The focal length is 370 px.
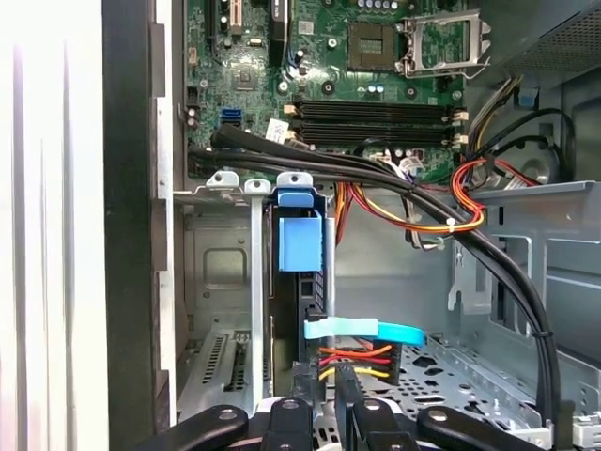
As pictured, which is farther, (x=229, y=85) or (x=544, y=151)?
(x=544, y=151)

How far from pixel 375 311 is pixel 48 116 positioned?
33.8 centimetres

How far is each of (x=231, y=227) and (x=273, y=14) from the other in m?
0.171

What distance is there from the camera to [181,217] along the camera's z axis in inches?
12.48

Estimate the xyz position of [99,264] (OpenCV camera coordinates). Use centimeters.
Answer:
(-17.6, 3.1, 32.2)

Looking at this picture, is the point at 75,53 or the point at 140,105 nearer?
the point at 140,105

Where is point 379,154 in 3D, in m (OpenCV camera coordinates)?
(0.066, -0.062, 0.309)

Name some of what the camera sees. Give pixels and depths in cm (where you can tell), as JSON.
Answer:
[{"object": "light-blue data cable", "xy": [366, 331]}, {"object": "disk", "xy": [300, 244], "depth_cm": 18.2}]

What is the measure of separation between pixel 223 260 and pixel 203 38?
0.622ft

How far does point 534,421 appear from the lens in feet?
0.673

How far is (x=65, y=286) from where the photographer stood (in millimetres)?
319

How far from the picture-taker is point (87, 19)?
316 mm

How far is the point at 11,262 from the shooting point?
314 mm

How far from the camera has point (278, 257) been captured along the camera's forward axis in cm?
18.5

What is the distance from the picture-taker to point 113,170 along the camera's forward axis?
0.507 feet

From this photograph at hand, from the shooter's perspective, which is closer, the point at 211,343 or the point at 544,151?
the point at 211,343

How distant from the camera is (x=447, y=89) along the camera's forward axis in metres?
0.335

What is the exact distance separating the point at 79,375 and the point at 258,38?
332mm
